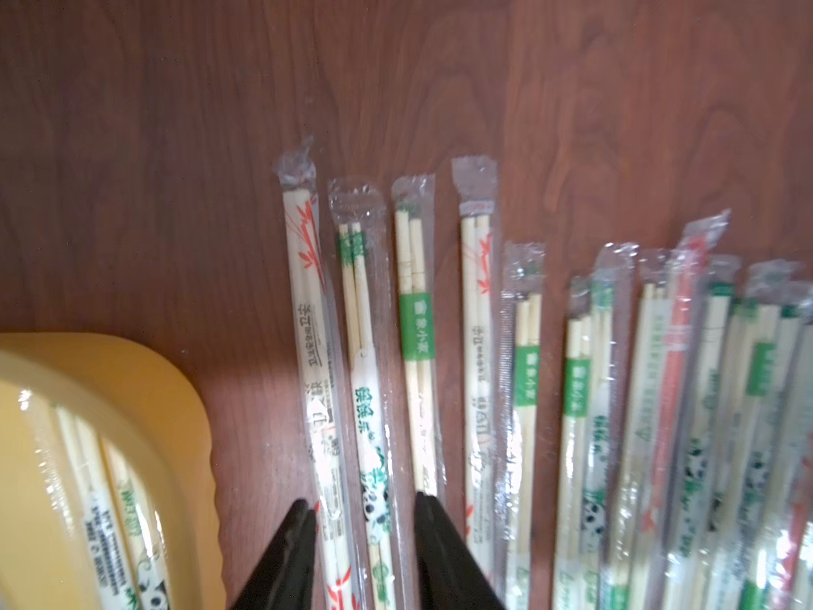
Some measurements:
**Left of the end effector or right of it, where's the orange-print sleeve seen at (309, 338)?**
left

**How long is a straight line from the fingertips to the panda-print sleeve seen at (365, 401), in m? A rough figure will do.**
0.06

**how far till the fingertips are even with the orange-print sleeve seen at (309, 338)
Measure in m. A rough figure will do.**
0.06

